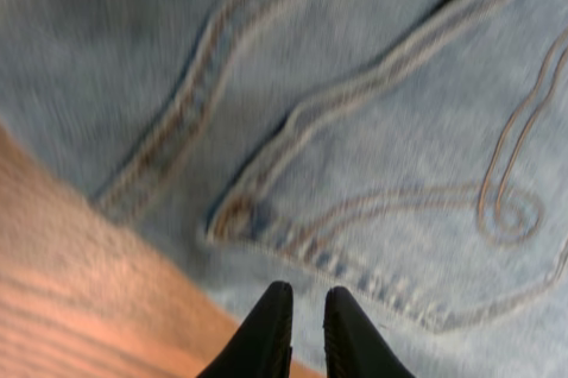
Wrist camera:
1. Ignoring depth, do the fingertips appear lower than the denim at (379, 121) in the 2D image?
yes
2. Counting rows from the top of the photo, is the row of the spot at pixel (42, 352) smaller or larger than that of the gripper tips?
larger
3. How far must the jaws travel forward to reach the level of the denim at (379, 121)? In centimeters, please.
~7.8 cm
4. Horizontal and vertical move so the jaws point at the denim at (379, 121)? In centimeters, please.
2.8 cm right, then 1.9 cm up
